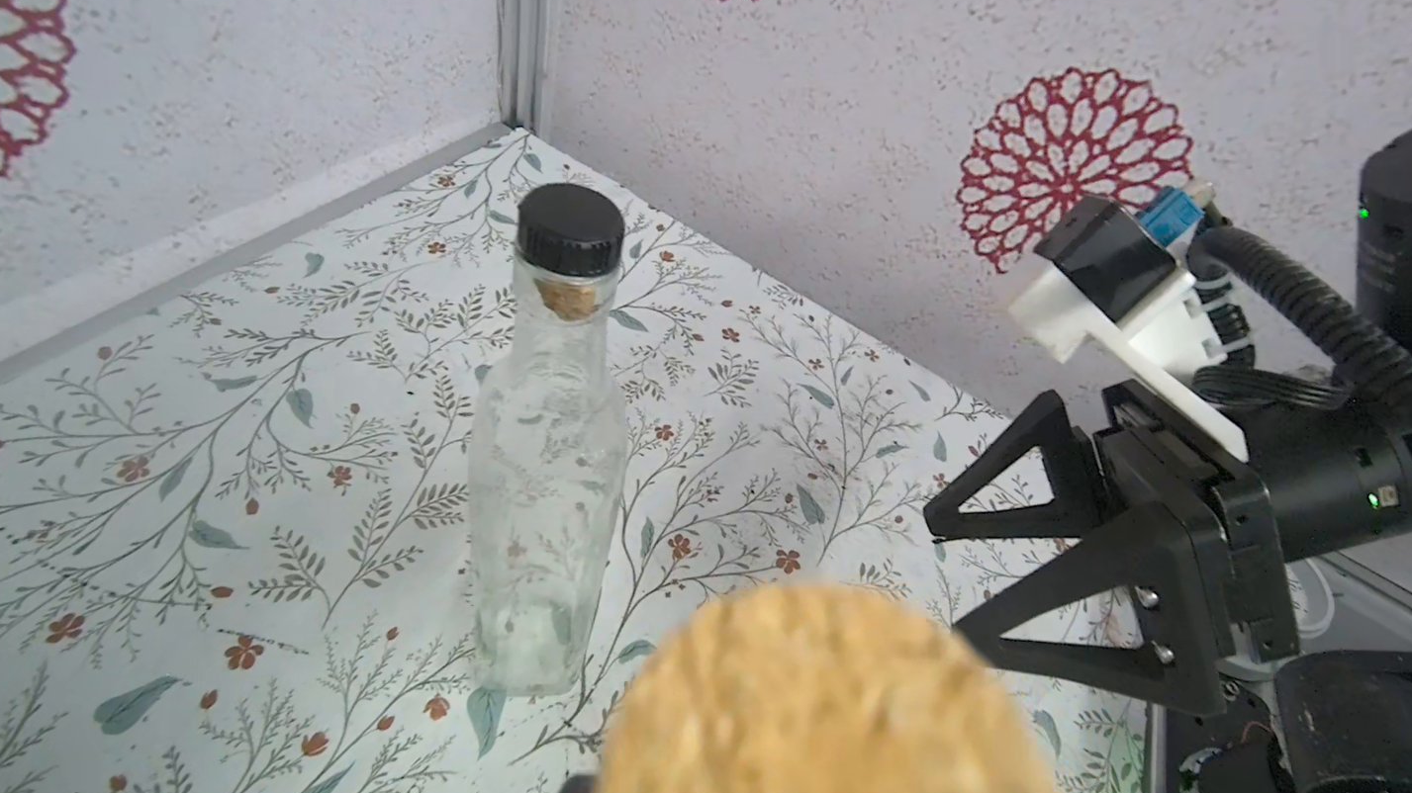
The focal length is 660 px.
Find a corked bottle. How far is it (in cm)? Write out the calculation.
Pixel: (546, 433)
Edges: (472, 439), (626, 439)
Apparent size = 626 − 472 = 154 px
True size ≈ 5.3 cm
Distance from the camera = focal length × true size / apparent size = 660 × 5.3 / 154 = 22.7 cm
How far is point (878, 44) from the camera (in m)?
0.549
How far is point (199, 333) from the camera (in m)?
0.438
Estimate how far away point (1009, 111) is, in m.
0.536
